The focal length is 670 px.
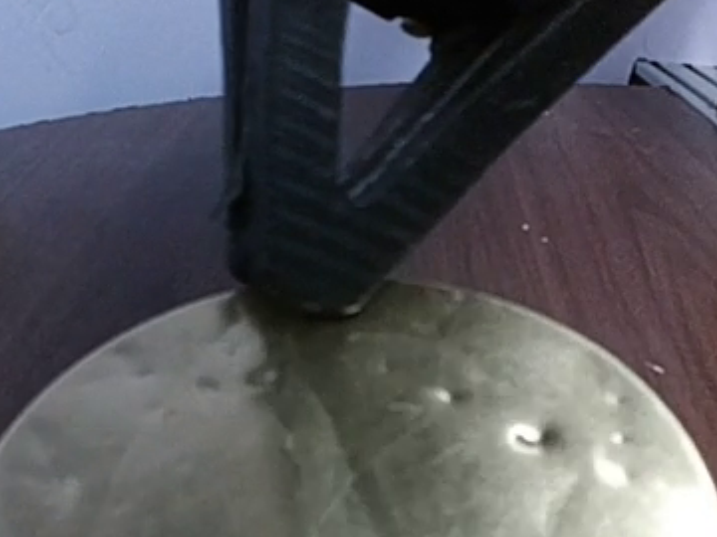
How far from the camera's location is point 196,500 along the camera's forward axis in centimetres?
6.0

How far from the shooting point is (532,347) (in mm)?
78

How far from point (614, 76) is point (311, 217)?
0.481 meters

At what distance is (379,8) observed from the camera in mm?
117

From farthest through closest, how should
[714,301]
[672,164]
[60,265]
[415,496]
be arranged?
[672,164], [60,265], [714,301], [415,496]

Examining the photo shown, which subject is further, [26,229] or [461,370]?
[26,229]

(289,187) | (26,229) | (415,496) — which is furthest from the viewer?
(26,229)

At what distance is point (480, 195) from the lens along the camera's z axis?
10.91 inches

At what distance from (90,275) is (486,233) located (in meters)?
0.150

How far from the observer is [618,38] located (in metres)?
0.088

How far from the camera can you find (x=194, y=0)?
1.541 ft

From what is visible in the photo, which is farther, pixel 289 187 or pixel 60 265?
pixel 60 265

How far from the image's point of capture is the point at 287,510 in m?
0.058

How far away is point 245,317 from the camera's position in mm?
87

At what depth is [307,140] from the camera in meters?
0.080

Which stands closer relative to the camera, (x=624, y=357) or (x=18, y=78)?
(x=624, y=357)

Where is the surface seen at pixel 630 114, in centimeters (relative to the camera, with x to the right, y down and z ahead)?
(16.0, -9.4, 37.0)

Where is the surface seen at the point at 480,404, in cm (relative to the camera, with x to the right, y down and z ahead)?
(1.3, 1.5, 7.1)

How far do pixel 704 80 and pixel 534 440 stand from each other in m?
0.473

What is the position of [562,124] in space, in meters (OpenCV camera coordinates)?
(0.111, -0.081, 0.352)

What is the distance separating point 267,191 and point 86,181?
28.1 cm

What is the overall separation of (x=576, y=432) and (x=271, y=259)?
0.041 m
